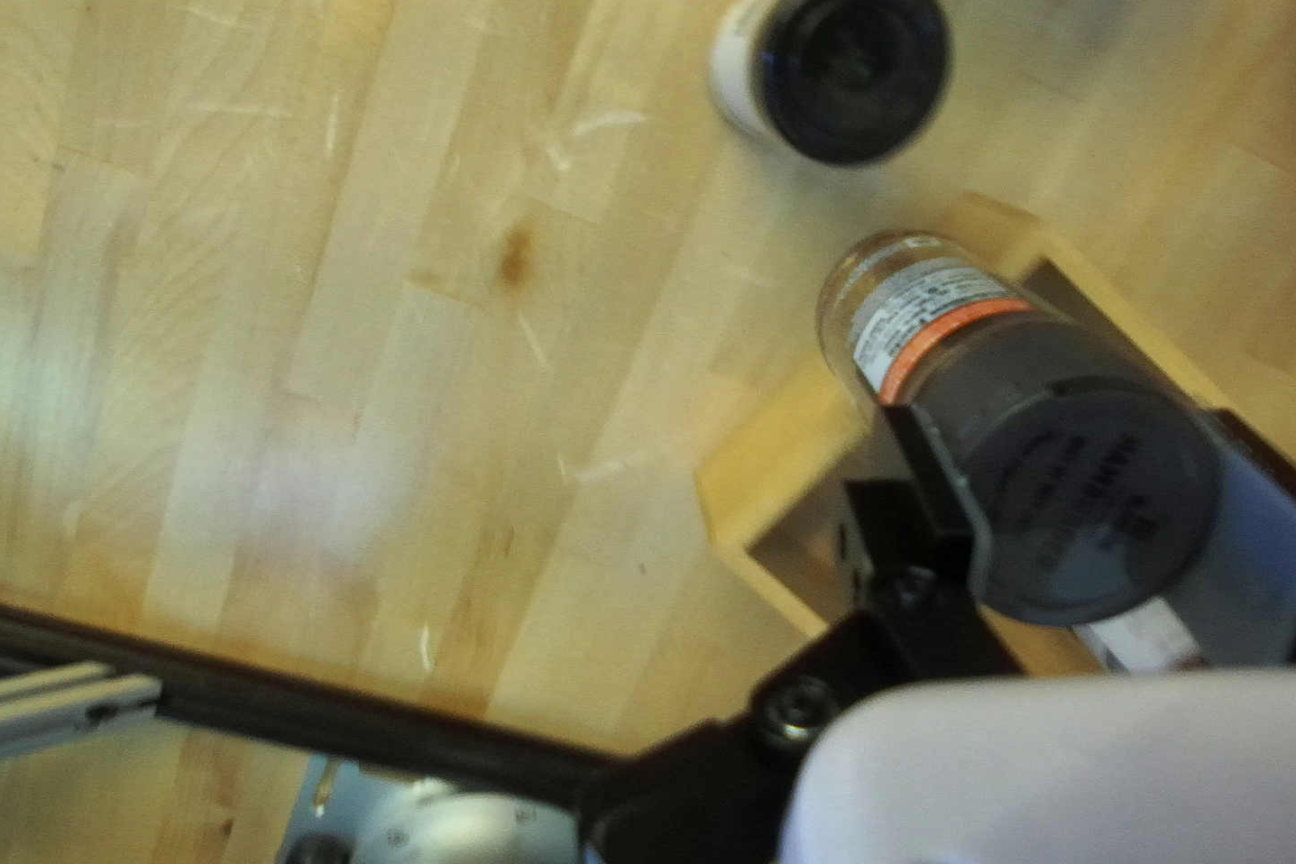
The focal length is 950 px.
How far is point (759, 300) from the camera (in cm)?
34.6
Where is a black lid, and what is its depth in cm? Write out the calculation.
Position in the image: (857, 36)
Edges: (756, 73), (946, 73)
Size in the image = 946 − 756 = 190 px
Physical size ≈ 4.4 cm
Depth = focal length × physical size ÷ size in the image = 950 × 4.4 ÷ 190 = 22.0 cm
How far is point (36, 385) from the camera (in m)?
0.331
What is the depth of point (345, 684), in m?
0.395
